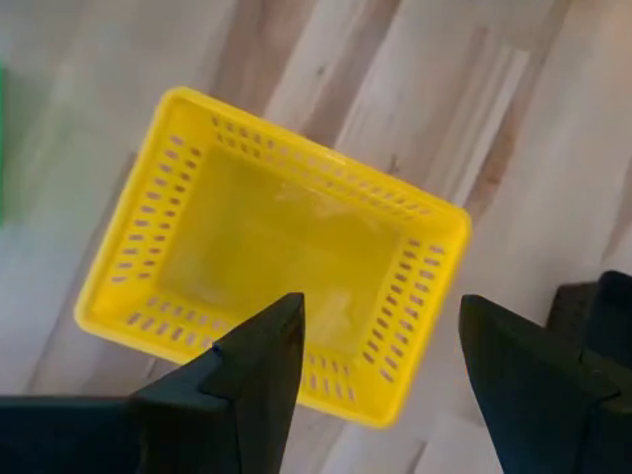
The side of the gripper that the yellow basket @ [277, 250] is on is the left.
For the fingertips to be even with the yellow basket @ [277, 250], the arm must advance 13 cm.
